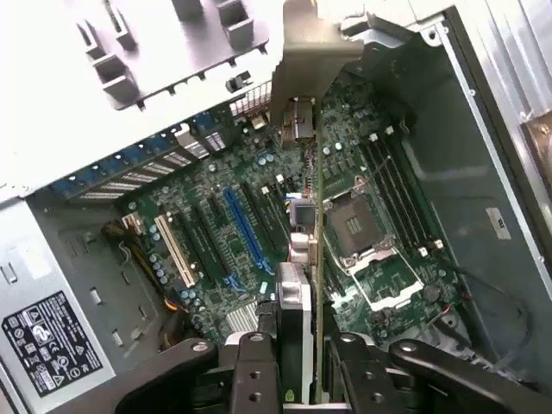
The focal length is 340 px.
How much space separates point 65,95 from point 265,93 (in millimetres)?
250

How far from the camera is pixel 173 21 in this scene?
394 millimetres

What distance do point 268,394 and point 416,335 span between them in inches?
15.33

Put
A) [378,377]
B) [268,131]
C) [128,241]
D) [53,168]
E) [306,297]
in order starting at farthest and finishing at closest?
[268,131]
[128,241]
[53,168]
[306,297]
[378,377]

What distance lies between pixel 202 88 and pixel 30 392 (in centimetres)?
25.1

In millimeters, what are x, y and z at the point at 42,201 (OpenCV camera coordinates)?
(-177, -8, 257)

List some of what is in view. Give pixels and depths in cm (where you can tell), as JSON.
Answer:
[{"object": "CPU socket", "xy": [358, 225], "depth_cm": 39.8}, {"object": "gpu", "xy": [315, 216]}]

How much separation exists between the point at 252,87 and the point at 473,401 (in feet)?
0.71

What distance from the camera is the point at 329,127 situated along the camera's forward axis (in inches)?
15.49

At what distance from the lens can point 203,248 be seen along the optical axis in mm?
390

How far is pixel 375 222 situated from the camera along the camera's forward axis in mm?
399

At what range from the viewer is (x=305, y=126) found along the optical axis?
0.413 feet

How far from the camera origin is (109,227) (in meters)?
0.32

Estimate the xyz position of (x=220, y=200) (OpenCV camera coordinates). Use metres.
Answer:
(-0.063, -0.012, 0.389)

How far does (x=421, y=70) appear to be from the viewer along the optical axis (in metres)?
0.29

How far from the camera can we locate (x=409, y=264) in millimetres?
379

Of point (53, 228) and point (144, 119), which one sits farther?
point (53, 228)

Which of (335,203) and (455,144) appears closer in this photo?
(455,144)
